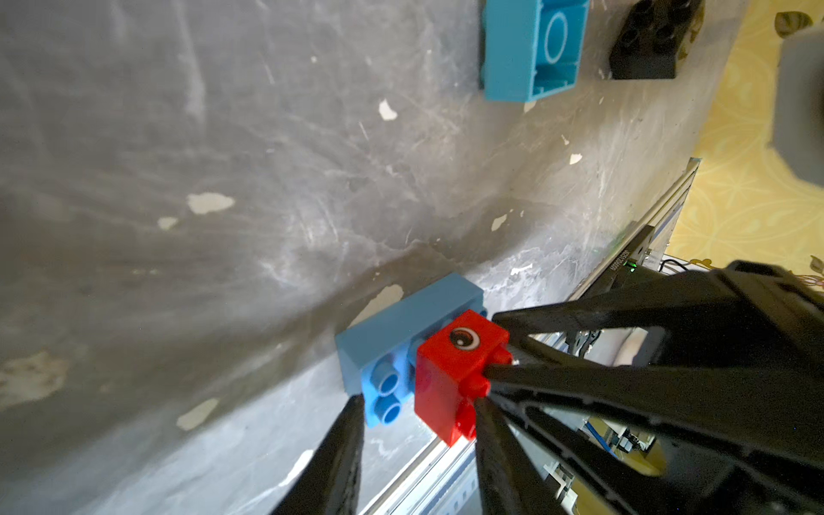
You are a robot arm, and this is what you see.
Prompt: am I lined up on the upturned light-blue brick @ (530, 49) to within 5 centimetres
Response: No.

Prompt: How far must I push the gripper forward so the fingertips line up with the black brick @ (646, 39) in cm?
Response: 13.0 centimetres.

Prompt: Does the hand's line of travel pass the red lego brick @ (455, 379) at a distance of 4.1 centimetres or less?
Response: Yes.

Prompt: Please give the horizontal and the vertical move that line up the jaws with the black brick @ (646, 39). Use cm.
Response: Right: 13.0 centimetres and up: 11.4 centimetres.

Prompt: the 3d offset from hand to the long light-blue brick @ (401, 329) in hand frame
Use cm.
Response: Left: 0.5 centimetres, up: 1.4 centimetres and forward: 2.2 centimetres.

Prompt: What distance separates the upturned light-blue brick @ (530, 49) from the camera in cm?
Response: 9.0 centimetres.

Prompt: how far away is the red lego brick @ (455, 379) from the camera in this shot
Use cm.
Response: 9.4 centimetres.

